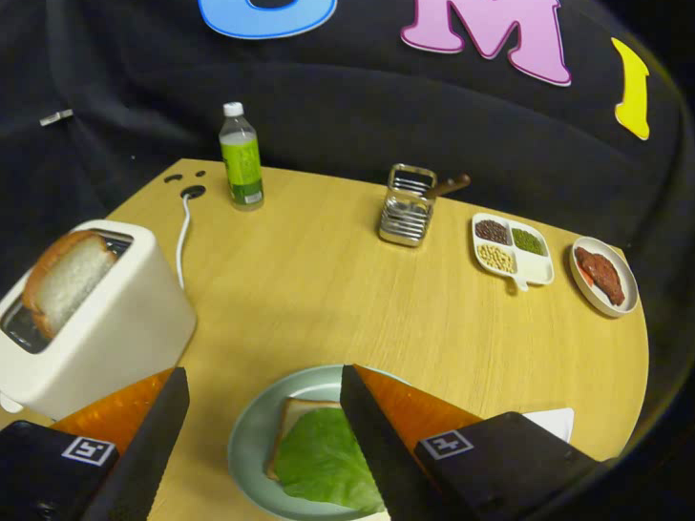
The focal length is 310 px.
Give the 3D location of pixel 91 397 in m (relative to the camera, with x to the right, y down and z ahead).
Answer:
(-0.190, 0.130, 0.161)

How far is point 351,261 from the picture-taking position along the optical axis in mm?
472

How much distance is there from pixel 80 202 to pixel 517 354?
3.648ft

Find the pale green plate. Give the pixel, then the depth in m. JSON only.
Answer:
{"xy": [250, 439], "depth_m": 0.247}

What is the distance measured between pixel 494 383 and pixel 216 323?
14.39 inches

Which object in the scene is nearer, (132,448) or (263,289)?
(132,448)

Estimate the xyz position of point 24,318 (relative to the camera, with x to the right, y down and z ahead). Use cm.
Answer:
(-25.6, 6.0, 14.8)

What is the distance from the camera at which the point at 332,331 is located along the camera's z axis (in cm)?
37.8

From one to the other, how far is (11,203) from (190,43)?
64.5cm

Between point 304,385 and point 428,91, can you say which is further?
point 428,91

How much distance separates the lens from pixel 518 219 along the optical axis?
59.5cm

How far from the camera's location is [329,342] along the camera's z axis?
366mm

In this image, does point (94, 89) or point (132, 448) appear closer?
point (132, 448)

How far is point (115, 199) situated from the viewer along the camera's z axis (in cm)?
76.0

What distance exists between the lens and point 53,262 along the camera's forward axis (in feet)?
0.467

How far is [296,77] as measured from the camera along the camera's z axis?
1.719 ft

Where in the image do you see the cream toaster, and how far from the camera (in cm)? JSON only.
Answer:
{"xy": [97, 323], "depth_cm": 16.7}

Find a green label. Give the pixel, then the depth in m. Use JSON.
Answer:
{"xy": [241, 157], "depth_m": 0.463}

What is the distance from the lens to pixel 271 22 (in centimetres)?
42.0

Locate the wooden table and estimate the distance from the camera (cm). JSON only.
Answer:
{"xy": [315, 278], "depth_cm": 44.0}

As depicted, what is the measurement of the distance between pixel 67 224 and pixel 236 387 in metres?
0.801

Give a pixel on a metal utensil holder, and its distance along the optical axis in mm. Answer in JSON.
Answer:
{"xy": [408, 206], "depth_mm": 467}

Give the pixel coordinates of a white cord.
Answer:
[182,239]
